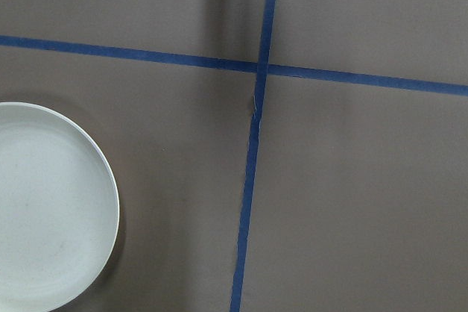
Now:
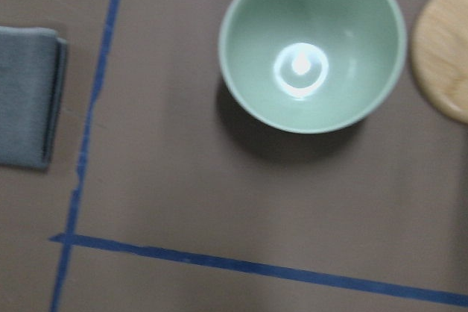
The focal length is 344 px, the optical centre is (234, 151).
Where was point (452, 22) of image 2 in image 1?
out of view
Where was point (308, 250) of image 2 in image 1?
[53, 24]
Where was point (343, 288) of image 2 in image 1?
[82, 56]
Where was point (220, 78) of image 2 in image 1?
out of view
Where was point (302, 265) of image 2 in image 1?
[47, 37]
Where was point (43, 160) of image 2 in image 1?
out of view
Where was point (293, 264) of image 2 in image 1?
[40, 37]
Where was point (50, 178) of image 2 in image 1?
out of view
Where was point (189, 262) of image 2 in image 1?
out of view
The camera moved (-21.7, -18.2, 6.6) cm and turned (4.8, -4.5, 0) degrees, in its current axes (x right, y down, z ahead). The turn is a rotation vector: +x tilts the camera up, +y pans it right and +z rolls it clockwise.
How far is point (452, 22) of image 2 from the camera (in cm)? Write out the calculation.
In image 1: out of view, so can't triangulate
Estimated depth ≈ 29.7 cm
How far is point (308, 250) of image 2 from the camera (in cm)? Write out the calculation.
In image 1: (53, 24)
Lens distortion: small
With the camera's turn undone = (53, 24) rotated by (-4.8, 4.5, 0) degrees = (90, 60)
Parallax in x = 90 - 308 = -218 px
Pixels from centre = 90 - 234 = -144 px
Depth = (focal length × move right - pixels from centre × move ahead) / parallax = (344 × (-21.7) - (-144) × 6.6) / (-218) = (-7464.8 - (-950.4)) / (-218) = -6514.4 / (-218) = 29.9 cm
